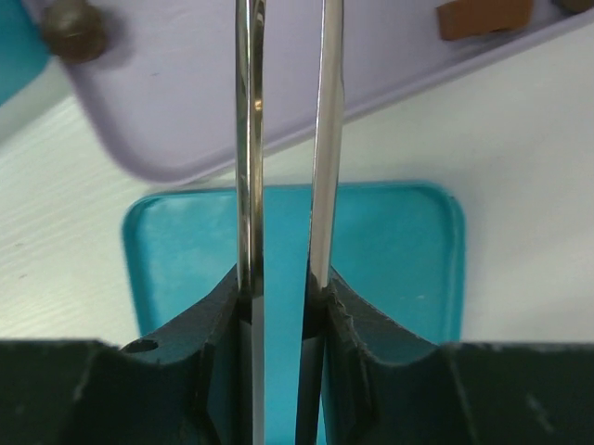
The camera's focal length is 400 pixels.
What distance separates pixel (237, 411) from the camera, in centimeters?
9.6 centimeters

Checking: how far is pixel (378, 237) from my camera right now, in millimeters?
224 millimeters

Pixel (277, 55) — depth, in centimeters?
19.7 centimeters

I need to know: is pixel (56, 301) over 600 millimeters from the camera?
No

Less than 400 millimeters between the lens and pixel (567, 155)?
Yes

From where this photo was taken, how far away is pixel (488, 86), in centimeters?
20.1 centimeters

